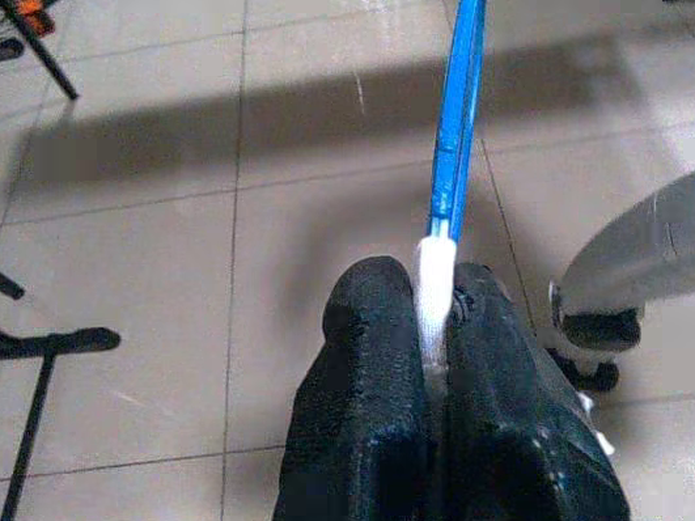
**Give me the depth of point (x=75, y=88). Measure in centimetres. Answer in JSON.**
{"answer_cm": 143.5}

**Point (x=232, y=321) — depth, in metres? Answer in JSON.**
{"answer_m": 1.038}

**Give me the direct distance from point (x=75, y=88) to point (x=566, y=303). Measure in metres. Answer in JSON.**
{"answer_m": 1.379}

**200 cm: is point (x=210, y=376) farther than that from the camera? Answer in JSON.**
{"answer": false}

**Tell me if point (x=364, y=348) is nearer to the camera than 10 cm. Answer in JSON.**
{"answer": true}

